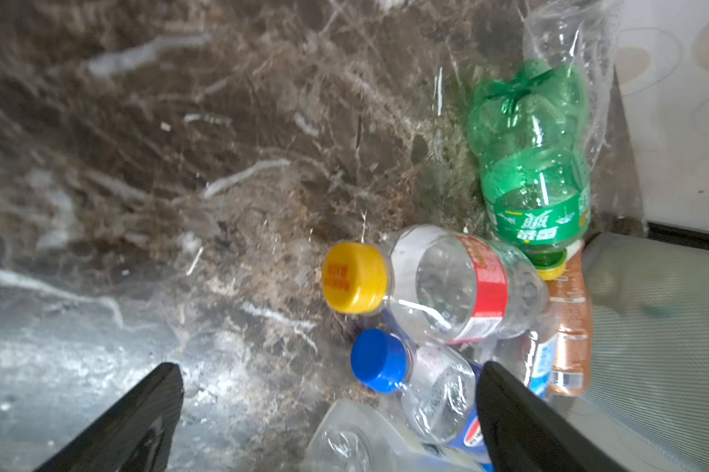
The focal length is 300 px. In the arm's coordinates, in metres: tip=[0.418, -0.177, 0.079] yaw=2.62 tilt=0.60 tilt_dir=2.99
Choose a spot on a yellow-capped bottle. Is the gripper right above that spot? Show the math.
Yellow-capped bottle: pixel (452, 288)
Going straight down, the gripper lands at: (251, 290)
Gap right in the image ≈ 0.080 m
Gap up in the image ≈ 0.003 m
Image right, in the arm's axes = (cos(yaw), sin(yaw)) = (cos(2.62), sin(2.62)) = (-0.867, 0.498)
Image up, in the arm's axes = (-sin(yaw), cos(yaw)) = (-0.498, -0.867)
Move = gap right · image right + gap up · image up = 0.080 · (-0.867, 0.498) + 0.003 · (-0.498, -0.867) = (-0.071, 0.037) m
New position = tip + move = (0.418, -0.177) + (-0.071, 0.037) = (0.347, -0.140) m
Distance to move = √((-0.071)² + 0.037²) = 0.080 m
Lined up (within 0.02 m)? 0.080 ≥ 0.02, so no
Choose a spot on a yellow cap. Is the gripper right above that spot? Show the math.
Yellow cap: pixel (352, 268)
Going straight down, the gripper lands at: (251, 290)
Gap right in the image ≈ 0.032 m
Gap up in the image ≈ 0.018 m
Image right, in the arm's axes = (cos(yaw), sin(yaw)) = (cos(2.62), sin(2.62)) = (-0.867, 0.498)
Image up, in the arm's axes = (-sin(yaw), cos(yaw)) = (-0.498, -0.867)
Move = gap right · image right + gap up · image up = 0.032 · (-0.867, 0.498) + 0.018 · (-0.498, -0.867) = (-0.037, 0.000) m
New position = tip + move = (0.418, -0.177) + (-0.037, 0.000) = (0.381, -0.177) m
Distance to move = √((-0.037)² + 0.000²) = 0.037 m
Lined up (within 0.02 m)? 0.037 ≥ 0.02, so no
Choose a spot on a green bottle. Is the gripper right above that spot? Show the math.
Green bottle: pixel (530, 116)
Going straight down, the gripper lands at: (251, 290)
Gap right in the image ≈ 0.141 m
Gap up in the image ≈ 0.079 m
Image right, in the arm's axes = (cos(yaw), sin(yaw)) = (cos(2.62), sin(2.62)) = (-0.867, 0.498)
Image up, in the arm's axes = (-sin(yaw), cos(yaw)) = (-0.498, -0.867)
Move = gap right · image right + gap up · image up = 0.141 · (-0.867, 0.498) + 0.079 · (-0.498, -0.867) = (-0.162, 0.002) m
New position = tip + move = (0.418, -0.177) + (-0.162, 0.002) = (0.256, -0.175) m
Distance to move = √((-0.162)² + 0.002²) = 0.162 m
Lined up (within 0.02 m)? 0.162 ≥ 0.02, so no
